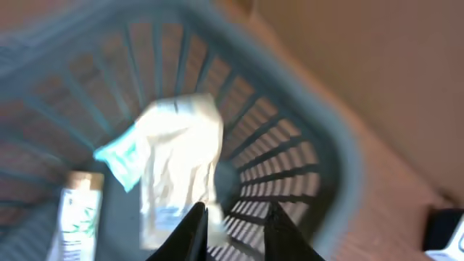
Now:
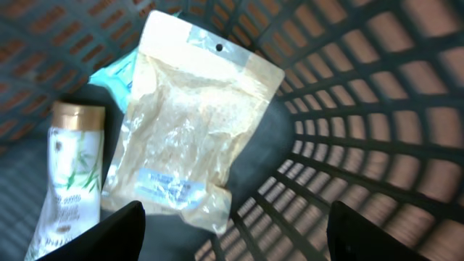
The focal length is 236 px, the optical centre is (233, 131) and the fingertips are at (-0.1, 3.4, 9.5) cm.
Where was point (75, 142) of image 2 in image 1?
[83, 198]
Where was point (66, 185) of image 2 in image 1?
[73, 232]
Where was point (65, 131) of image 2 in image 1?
[76, 191]
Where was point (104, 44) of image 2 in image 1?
[104, 128]
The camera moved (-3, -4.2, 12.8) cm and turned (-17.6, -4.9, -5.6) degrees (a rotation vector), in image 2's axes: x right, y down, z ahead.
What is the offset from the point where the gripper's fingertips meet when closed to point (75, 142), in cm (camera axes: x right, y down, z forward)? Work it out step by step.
In image 1: (83, 198)
Lens distortion: small
Corrected for the turn = (83, 198) rotated by (17.6, 4.9, 5.6) degrees = (112, 110)
Shift in x = 112 - 75 = 37 px
Pixels from centre = 112 - 233 = -121 px
Depth = (focal length · move right - pixels from centre · move ahead) / shift = (236 · (-3) - (-121) · 12.8) / 37 = (-708 - (-1548.8)) / 37 = 840.8 / 37 = 22.7 cm
Right of the camera = (x - centre x) · depth / focal length = (75 - 233) · 22.7 / 236 = -15.2 cm
Down from the camera = (y - centre y) · depth / focal length = (142 - 131) · 22.7 / 236 = 1.1 cm
Offset = (right, down, depth) - fingertips = (-15.2, 1.1, 22.7) - (-0.1, 3.4, 9.5) = (-15.1, -2.3, 13.2) cm
Between the fingers? no
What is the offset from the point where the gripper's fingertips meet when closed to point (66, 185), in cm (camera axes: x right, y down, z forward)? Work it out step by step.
In image 1: (73, 232)
Lens distortion: small
Corrected for the turn = (73, 232) rotated by (17.6, 4.9, 5.6) degrees = (106, 138)
Shift in y = 138 - 185 = -47 px
Pixels from centre = 138 - 131 = 7 px
Depth = (focal length · move down - pixels from centre · move ahead) / shift = (236 · (-4.2) - 7 · 12.8) / (-47) = (-991.2 - 89.6) / (-47) = -1080.8 / (-47) = 23.0 cm
Right of the camera ≈ -16.5 cm
Down from the camera ≈ 5.4 cm
Offset = (right, down, depth) - fingertips = (-16.5, 5.4, 23.0) - (-0.1, 3.4, 9.5) = (-16.4, 2.0, 13.5) cm
Between the fingers? no
